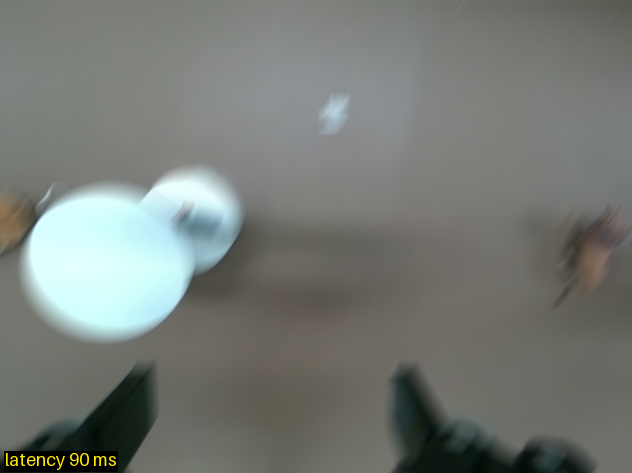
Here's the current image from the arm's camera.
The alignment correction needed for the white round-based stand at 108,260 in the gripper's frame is 5in left and 1in up.
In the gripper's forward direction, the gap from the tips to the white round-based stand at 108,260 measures 6in.
